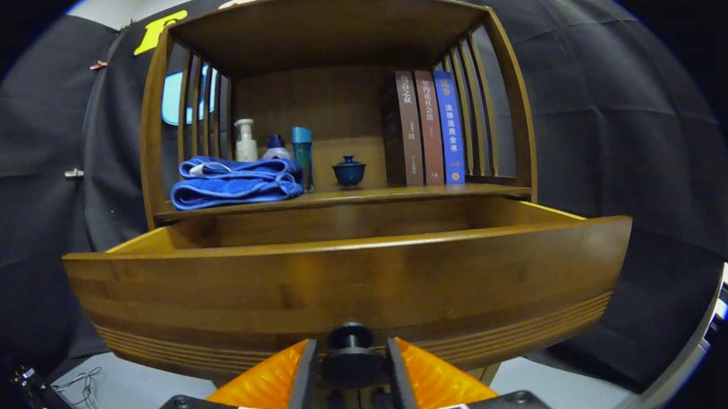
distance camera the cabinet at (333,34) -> It's roughly 440 mm from the lens.
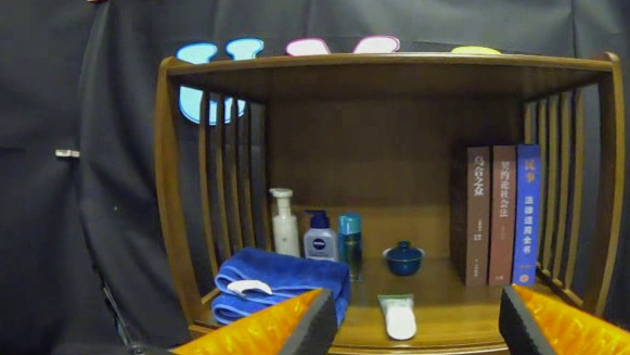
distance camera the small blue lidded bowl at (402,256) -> It's roughly 596 mm from the lens.
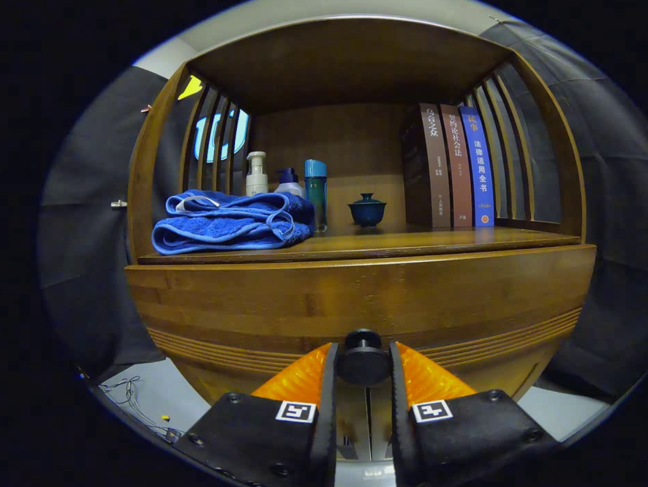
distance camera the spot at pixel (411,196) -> It's roughly 435 mm from the lens.
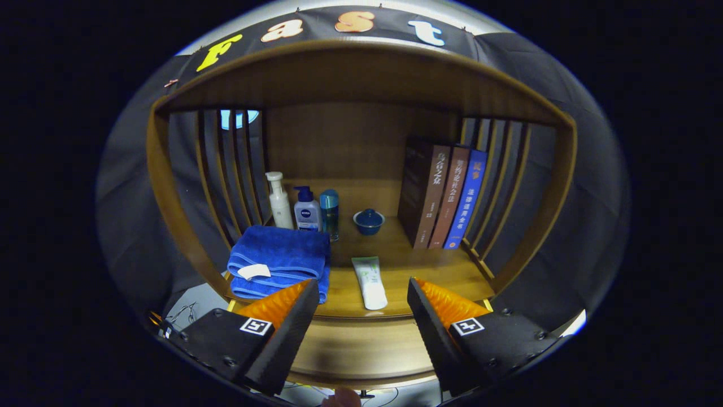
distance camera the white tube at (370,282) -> It's roughly 288 mm from the lens.
